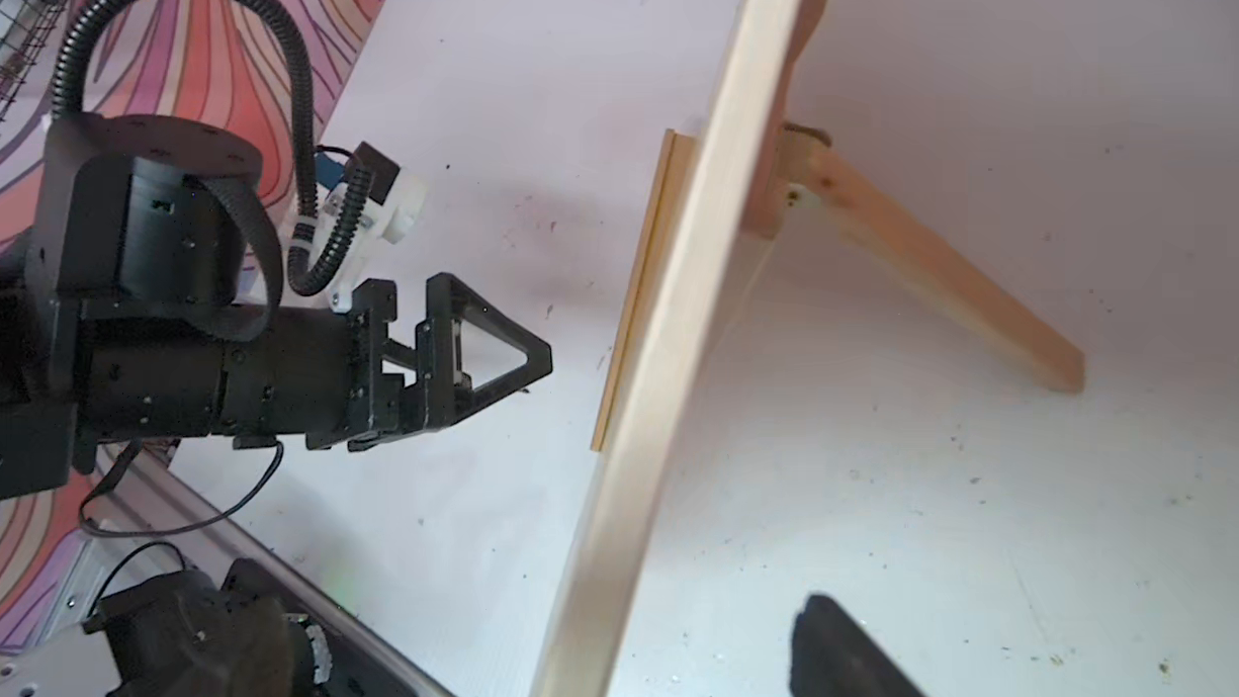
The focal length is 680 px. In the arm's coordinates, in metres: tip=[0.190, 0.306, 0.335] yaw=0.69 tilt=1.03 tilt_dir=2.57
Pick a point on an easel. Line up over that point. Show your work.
Easel: pixel (922, 261)
Spot straight below the gripper: (550, 636)
Gap right in the picture ~ 0.069 m
Gap up in the picture ~ 0.120 m
Picture right, in the arm's axes = (cos(yaw), sin(yaw)) = (cos(0.69), sin(0.69)) = (0.771, 0.637)
Picture up, in the arm's axes = (-sin(yaw), cos(yaw)) = (-0.637, 0.771)
Move = gap right * picture right + gap up * picture up = 0.069 * (0.771, 0.637) + 0.120 * (-0.637, 0.771) = (-0.023, 0.136) m
Target = tip + move = (0.190, 0.306) + (-0.023, 0.136) = (0.167, 0.442) m
Distance to move = sqrt((-0.023)**2 + 0.136**2) = 0.138 m
Lined up before the move (within 0.02 m)? 0.138 >= 0.02, so no
